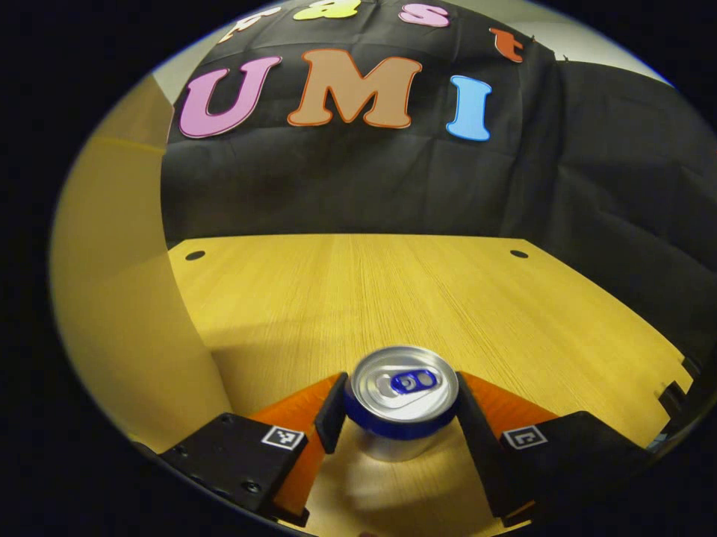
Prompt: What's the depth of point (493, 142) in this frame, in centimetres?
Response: roughly 52.9 cm

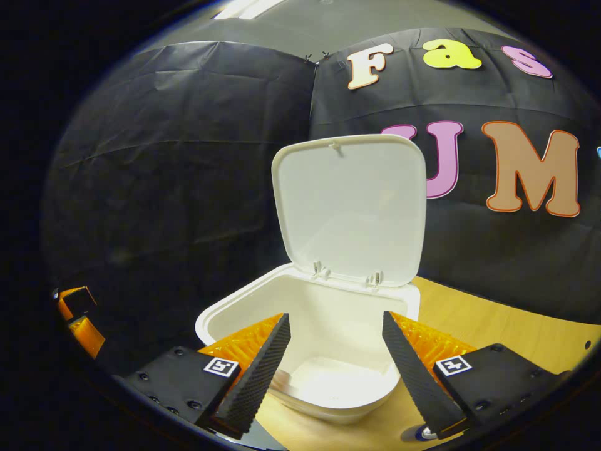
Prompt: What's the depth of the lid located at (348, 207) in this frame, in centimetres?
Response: roughly 21.5 cm

